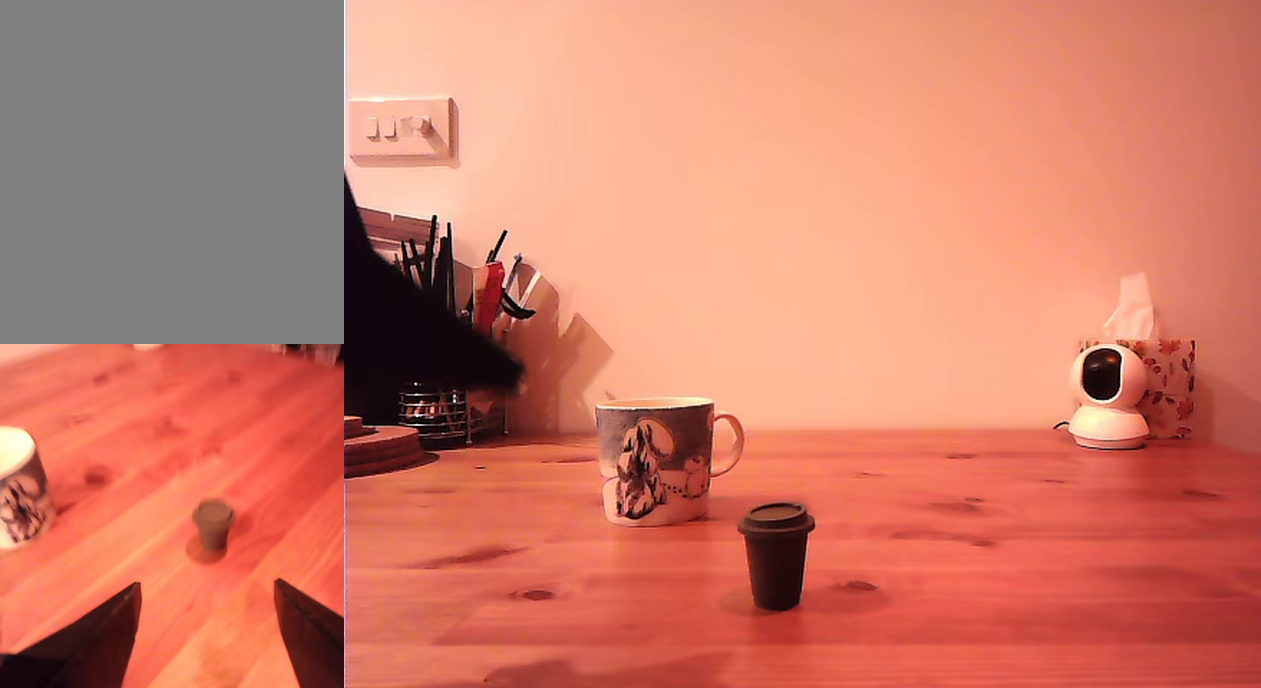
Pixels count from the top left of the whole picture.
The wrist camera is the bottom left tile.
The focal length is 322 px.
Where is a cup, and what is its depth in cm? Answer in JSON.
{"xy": [1, 487], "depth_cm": 25.0}
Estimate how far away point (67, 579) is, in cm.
27.1
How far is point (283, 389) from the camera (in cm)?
50.8
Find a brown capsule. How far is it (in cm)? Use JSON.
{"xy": [213, 523], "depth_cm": 25.6}
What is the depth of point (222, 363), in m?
0.594
